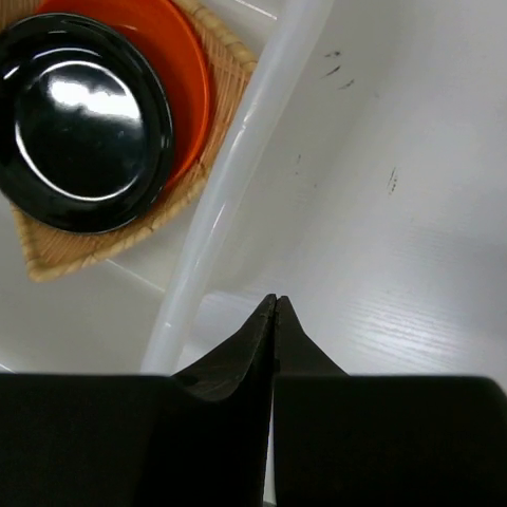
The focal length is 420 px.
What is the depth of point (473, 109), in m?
0.283
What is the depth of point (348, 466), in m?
0.030
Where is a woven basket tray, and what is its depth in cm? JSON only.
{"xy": [55, 254], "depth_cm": 31.3}
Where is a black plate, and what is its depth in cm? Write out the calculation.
Position in the image: (76, 147)
Edges: (22, 22), (123, 224)
Apparent size = sqrt((123 - 22)^2 + (224 - 22)^2) = 226 px
Physical size: about 14.9 cm
Depth = focal length * physical size / apparent size = 420 * 14.9 / 226 = 27.7 cm
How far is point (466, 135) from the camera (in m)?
0.288
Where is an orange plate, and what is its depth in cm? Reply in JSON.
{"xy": [155, 26], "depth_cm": 27.9}
